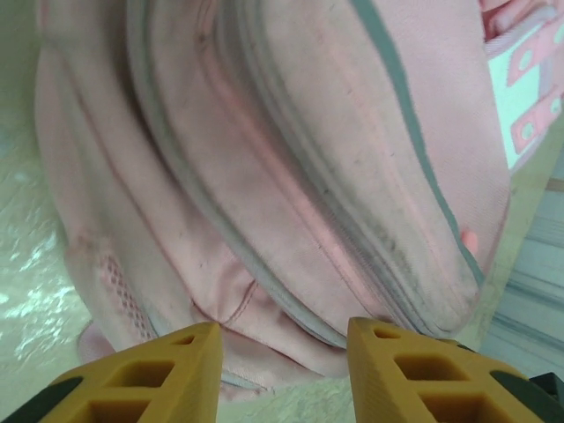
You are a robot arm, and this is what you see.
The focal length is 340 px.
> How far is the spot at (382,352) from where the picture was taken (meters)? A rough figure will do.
0.07 m
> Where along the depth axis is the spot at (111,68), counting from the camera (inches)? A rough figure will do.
5 in
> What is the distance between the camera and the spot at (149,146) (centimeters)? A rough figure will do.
12 cm
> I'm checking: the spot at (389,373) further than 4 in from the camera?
no
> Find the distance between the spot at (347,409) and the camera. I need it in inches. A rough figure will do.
15 in
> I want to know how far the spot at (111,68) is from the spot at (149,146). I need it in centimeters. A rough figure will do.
3 cm
